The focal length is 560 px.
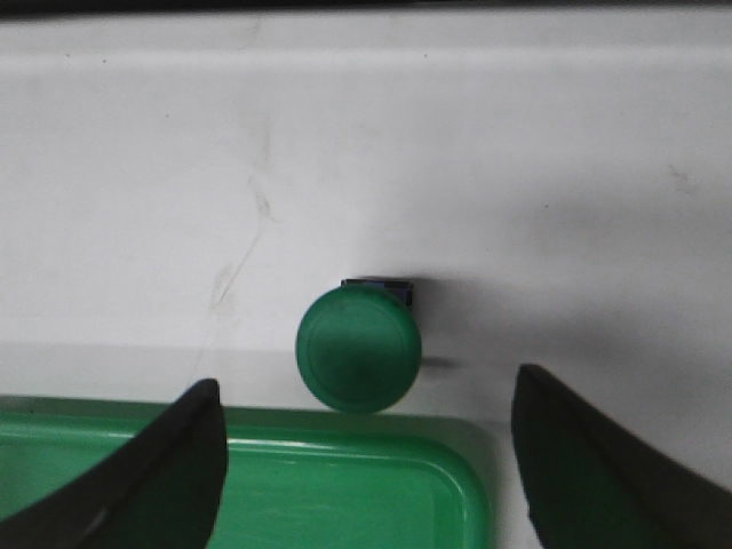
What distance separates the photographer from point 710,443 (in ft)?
0.760

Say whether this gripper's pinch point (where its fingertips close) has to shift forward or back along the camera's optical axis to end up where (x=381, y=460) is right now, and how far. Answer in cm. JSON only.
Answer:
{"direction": "forward", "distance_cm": 10.2}

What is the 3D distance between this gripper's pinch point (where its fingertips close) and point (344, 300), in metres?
0.060

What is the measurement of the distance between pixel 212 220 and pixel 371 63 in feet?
0.327

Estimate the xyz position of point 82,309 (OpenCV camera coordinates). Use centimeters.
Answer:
(-12.8, 2.2, 26.0)

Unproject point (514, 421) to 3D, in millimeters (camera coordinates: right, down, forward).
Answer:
(31, 32, 115)

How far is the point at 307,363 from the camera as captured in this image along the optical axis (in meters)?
0.173

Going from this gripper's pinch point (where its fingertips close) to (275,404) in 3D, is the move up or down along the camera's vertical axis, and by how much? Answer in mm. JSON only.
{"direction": "down", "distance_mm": 31}

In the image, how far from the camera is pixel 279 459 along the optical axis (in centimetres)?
22.7

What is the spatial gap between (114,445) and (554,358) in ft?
0.603

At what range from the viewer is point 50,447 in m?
0.257

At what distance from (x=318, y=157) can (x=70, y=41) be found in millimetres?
131

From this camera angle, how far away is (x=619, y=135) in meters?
0.238

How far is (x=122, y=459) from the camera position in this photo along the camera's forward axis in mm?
82

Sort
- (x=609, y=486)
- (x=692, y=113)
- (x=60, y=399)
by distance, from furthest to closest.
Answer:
(x=60, y=399)
(x=692, y=113)
(x=609, y=486)

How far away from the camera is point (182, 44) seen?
0.260 m

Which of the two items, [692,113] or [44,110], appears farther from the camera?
[44,110]

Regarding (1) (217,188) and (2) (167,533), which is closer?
(2) (167,533)

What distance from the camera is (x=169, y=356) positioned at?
0.833ft

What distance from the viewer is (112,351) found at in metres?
0.256

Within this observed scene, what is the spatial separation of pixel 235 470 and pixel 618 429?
201 millimetres

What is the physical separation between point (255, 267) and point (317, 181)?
4.7 centimetres

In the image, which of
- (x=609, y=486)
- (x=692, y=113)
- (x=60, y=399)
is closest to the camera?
(x=609, y=486)

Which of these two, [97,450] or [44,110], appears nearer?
[97,450]

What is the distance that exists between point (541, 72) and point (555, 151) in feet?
0.112

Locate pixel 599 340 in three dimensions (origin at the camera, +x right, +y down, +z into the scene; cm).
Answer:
(9.9, 3.3, 23.7)

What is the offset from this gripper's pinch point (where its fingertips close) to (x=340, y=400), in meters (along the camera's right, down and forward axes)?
(-0.010, 0.010, 0.055)
